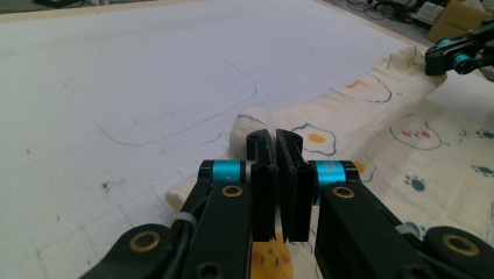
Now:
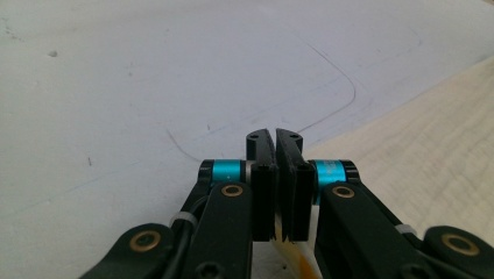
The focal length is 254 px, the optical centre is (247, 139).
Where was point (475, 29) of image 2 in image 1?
[354, 44]
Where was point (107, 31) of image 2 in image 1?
[43, 54]
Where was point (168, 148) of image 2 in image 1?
[99, 137]
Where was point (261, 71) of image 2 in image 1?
[180, 79]
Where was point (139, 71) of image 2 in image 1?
[73, 83]
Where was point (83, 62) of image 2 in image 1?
[20, 78]
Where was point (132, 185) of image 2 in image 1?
[67, 164]
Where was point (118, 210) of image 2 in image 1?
[54, 182]
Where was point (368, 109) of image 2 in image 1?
[265, 101]
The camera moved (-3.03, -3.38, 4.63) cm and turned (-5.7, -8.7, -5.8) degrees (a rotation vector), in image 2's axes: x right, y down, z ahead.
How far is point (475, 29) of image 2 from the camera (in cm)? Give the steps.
In image 1: (354, 44)
Lens distortion: small
Corrected for the turn = (354, 44) rotated by (5.7, 8.7, 5.8) degrees = (421, 19)
Disparity in x = 421 - 475 = -54 px
Pixels from centre = 421 - 247 = 174 px
Depth = (focal length × move right - pixels from centre × move ahead) / disparity = (254 × (-3.03) - 174 × 4.63) / (-54) = (-769.62 - 805.62) / (-54) = -1575.24 / (-54) = 29.2 cm
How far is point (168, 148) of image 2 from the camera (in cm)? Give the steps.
In image 1: (99, 137)
Lens distortion: small
Corrected for the turn = (99, 137) rotated by (5.7, 8.7, 5.8) degrees = (148, 100)
Disparity in y = 100 - 148 = -48 px
Pixels from centre = 100 - 139 = -39 px
Depth = (focal length × move down - pixels from centre × move ahead) / disparity = (254 × (-3.38) - (-39) × 4.63) / (-48) = (-858.52 - (-180.57)) / (-48) = -677.95 / (-48) = 14.1 cm
